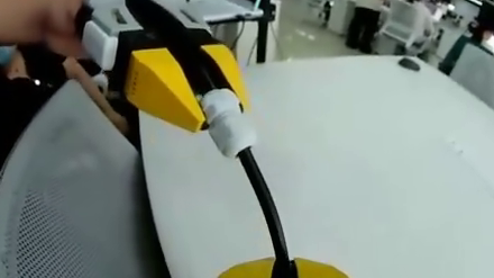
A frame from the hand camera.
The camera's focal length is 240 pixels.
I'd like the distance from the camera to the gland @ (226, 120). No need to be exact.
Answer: 10 centimetres
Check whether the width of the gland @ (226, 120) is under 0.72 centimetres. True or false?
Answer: false
